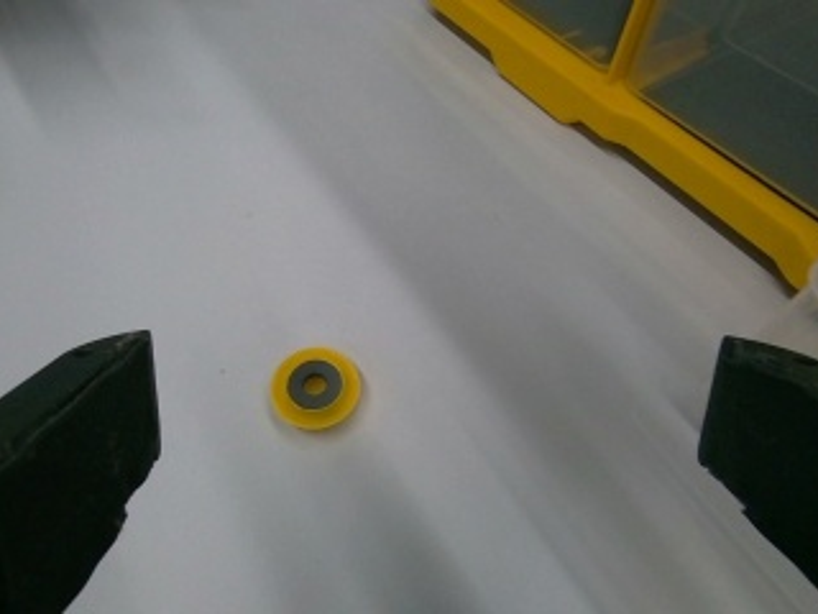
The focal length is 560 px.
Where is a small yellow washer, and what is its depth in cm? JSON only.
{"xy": [318, 377], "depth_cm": 19.0}
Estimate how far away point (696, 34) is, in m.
0.20
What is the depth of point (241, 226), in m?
0.23
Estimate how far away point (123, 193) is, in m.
0.24
